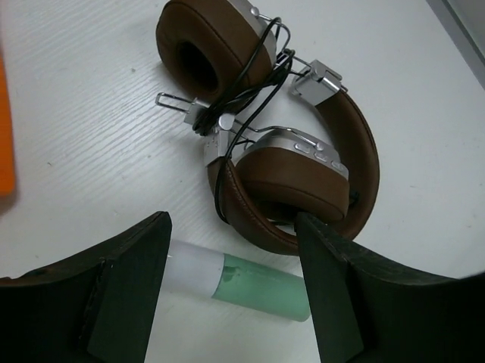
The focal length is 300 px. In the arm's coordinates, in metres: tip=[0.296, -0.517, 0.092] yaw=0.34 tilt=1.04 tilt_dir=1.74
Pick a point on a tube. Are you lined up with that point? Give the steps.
Tube: at (250, 283)
Going straight down, the gripper lands at: (209, 220)
Gap right in the image: about 0.024 m
Gap up in the image: about -0.043 m
Image right, in the arm's axes = (cos(yaw), sin(yaw)) = (cos(0.34), sin(0.34)) = (0.943, 0.333)
Image up, in the arm's axes = (-sin(yaw), cos(yaw)) = (-0.333, 0.943)
Move = gap right * image right + gap up * image up = 0.024 * (0.943, 0.333) + (-0.043) * (-0.333, 0.943) = (0.037, -0.033) m
New position = tip + move = (0.296, -0.517) + (0.037, -0.033) = (0.333, -0.550) m
Distance to move = sqrt(0.037^2 + (-0.033)^2) = 0.050 m
Lined up (within 0.02 m)? 0.050 >= 0.02, so no
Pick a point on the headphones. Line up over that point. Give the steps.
Headphones: at (303, 174)
Going straight down, the gripper lands at: (209, 220)
Gap right in the image: about 0.042 m
Gap up in the image: about 0.025 m
Image right, in the arm's axes = (cos(yaw), sin(yaw)) = (cos(0.34), sin(0.34)) = (0.943, 0.333)
Image up, in the arm's axes = (-sin(yaw), cos(yaw)) = (-0.333, 0.943)
Move = gap right * image right + gap up * image up = 0.042 * (0.943, 0.333) + 0.025 * (-0.333, 0.943) = (0.031, 0.038) m
New position = tip + move = (0.296, -0.517) + (0.031, 0.038) = (0.327, -0.479) m
Distance to move = sqrt(0.031^2 + 0.038^2) = 0.049 m
Lined up to begin with (within 0.02 m)? 0.049 >= 0.02, so no
